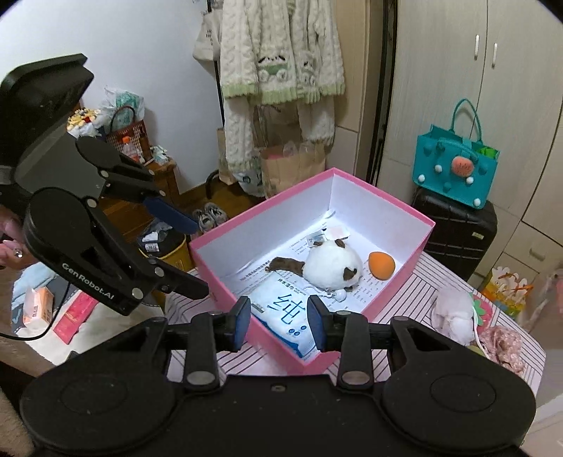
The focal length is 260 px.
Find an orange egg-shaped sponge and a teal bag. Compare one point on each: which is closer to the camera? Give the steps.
Orange egg-shaped sponge: at (382, 264), depth: about 38.3 cm
Teal bag: at (456, 167), depth: about 67.3 cm
Depths: 38.3 < 67.3
Closer: orange egg-shaped sponge
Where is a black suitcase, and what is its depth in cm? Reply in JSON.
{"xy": [464, 232], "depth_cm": 76.4}
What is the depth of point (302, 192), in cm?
41.5
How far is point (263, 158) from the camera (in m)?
1.25
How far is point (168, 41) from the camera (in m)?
0.96
